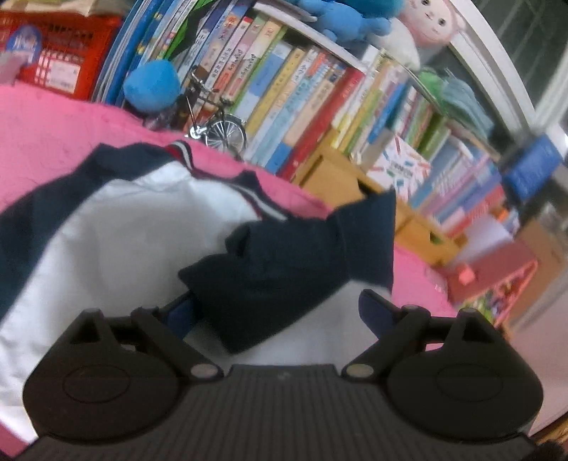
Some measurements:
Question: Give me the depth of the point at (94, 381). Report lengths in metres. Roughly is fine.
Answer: 0.05 m.

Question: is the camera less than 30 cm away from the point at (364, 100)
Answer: No.

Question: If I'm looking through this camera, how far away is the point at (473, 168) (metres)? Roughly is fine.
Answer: 0.47 m.

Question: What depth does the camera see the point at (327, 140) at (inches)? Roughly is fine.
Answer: 16 in.

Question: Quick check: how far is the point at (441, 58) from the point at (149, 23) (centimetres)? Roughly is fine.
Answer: 59 cm.

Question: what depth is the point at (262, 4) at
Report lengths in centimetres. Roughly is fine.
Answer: 27 cm.

